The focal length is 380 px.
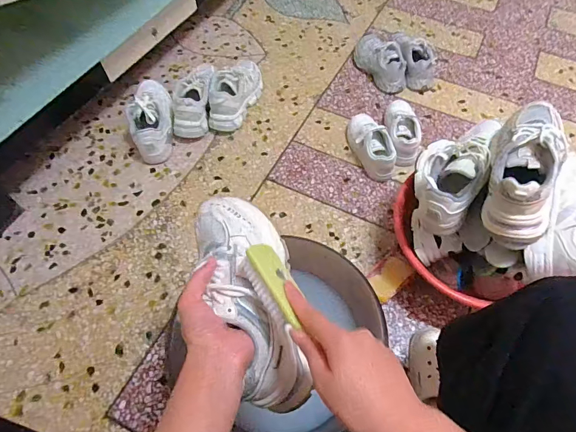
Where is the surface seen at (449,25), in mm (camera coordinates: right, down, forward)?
(618, -730, 1434)

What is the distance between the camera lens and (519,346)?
13.92 inches

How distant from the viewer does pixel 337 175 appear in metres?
1.052

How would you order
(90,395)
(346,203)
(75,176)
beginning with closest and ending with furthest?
1. (90,395)
2. (346,203)
3. (75,176)

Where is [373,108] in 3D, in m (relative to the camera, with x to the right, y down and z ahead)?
(0.272, -0.341, 1.199)

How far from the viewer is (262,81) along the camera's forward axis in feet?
4.205

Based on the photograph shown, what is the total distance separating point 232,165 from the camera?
3.610 feet

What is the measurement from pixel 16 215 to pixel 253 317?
1.017 m

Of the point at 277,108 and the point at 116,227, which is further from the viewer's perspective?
the point at 277,108

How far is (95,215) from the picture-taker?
1.059 m

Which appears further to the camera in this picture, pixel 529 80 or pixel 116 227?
pixel 529 80

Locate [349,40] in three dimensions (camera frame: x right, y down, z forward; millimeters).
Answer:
(226, -642, 1392)

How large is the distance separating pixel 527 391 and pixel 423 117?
0.972 meters

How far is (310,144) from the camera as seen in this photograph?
44.26 inches

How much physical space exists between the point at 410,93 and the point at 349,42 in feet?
1.088

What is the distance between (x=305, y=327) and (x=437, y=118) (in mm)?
1008

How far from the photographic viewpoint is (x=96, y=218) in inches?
41.39

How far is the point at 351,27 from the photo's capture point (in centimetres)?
143.7

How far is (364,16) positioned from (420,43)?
38.0 cm

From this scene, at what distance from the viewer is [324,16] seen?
4.955 ft

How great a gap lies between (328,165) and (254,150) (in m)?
0.224

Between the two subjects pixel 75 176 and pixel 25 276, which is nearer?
pixel 25 276

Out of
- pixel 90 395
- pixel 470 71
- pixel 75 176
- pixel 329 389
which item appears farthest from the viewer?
pixel 470 71
